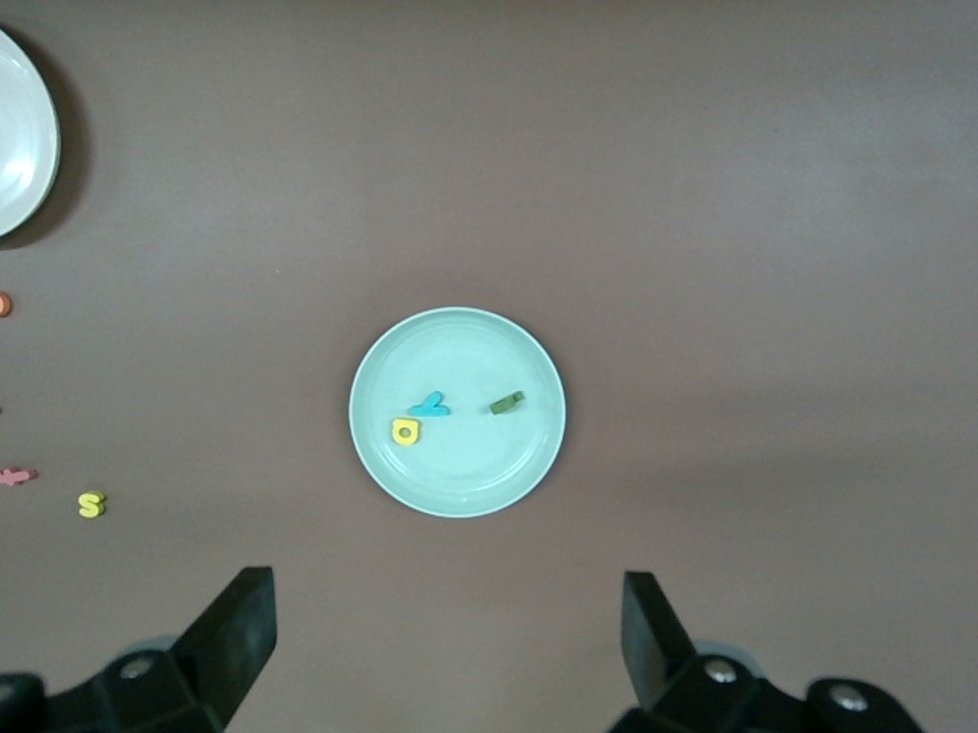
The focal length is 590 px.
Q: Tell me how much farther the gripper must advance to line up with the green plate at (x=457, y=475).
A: 402 millimetres
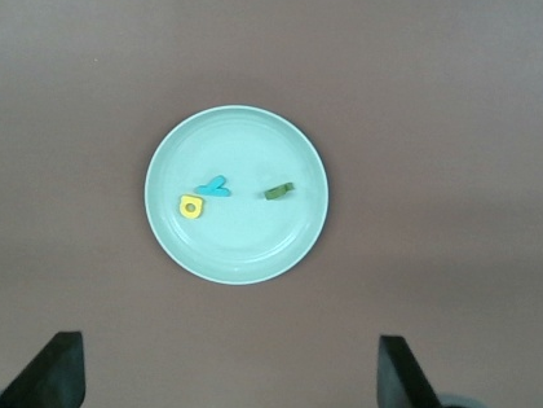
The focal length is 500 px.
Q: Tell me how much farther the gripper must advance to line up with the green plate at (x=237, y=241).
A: 403 millimetres
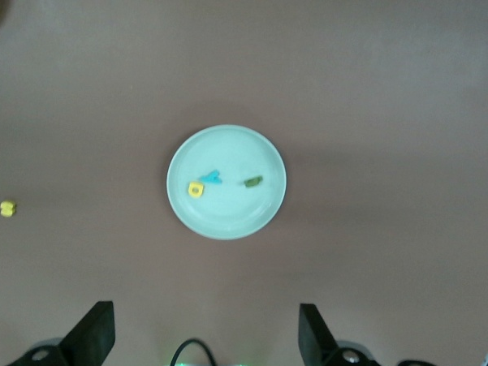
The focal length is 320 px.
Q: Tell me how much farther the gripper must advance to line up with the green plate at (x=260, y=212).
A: 396 millimetres
